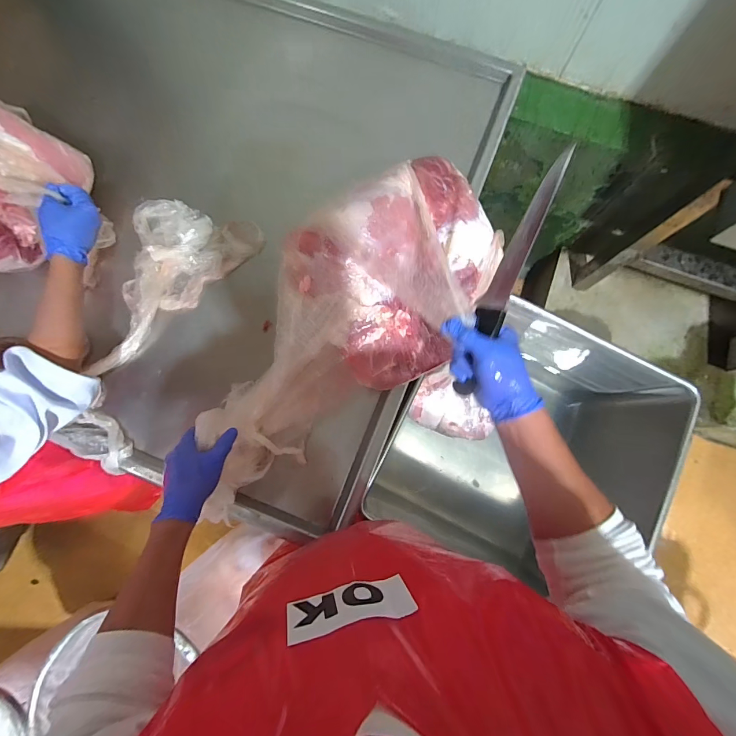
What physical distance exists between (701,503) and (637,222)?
109.0 cm

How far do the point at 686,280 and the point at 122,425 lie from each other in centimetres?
162.1

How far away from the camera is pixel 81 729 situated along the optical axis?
1.079 ft

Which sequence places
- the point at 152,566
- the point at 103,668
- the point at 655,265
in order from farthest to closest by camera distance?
the point at 655,265 > the point at 152,566 > the point at 103,668

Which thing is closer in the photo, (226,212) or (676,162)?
(226,212)

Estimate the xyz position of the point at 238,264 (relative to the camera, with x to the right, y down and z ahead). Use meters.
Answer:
(-0.274, -0.219, 0.762)

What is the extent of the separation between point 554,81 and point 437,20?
36.8 cm

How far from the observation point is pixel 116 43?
940mm

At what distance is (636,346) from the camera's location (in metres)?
1.356

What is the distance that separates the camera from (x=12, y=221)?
607 mm

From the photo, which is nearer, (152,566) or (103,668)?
(103,668)

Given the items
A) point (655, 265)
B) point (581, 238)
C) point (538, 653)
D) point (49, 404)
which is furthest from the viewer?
point (581, 238)

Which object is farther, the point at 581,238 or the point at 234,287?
the point at 581,238

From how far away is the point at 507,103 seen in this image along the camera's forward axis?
2.645 feet

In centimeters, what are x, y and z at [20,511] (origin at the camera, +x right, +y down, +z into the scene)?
(-81.1, 33.4, 83.9)

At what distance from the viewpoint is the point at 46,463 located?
74.7cm

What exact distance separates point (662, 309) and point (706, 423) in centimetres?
44.2

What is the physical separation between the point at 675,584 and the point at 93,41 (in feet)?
8.455

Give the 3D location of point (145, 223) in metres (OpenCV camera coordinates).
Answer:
(-0.474, -0.309, 0.767)

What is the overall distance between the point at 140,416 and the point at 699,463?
189.6 centimetres

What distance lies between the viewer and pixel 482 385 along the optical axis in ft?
1.495

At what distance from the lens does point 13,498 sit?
81.2cm

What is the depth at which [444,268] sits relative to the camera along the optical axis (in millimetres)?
488
